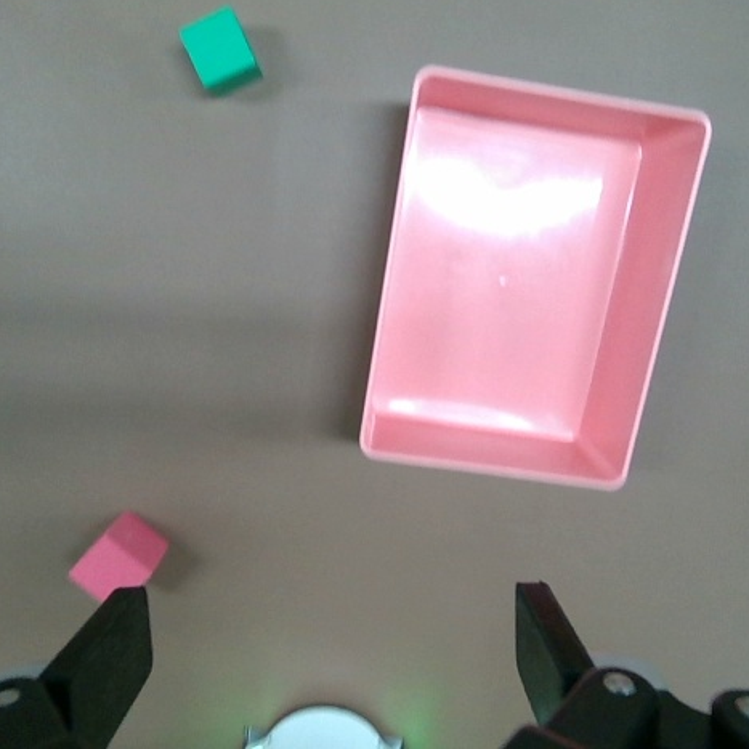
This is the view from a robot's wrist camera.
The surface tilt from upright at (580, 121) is 6 deg.
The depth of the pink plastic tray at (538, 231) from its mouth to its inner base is 0.09 meters.
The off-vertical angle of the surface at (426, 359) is 89 deg.
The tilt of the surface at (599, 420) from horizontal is 85 deg.
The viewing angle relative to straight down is 14 deg.
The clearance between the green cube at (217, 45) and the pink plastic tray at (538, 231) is 0.13 meters.
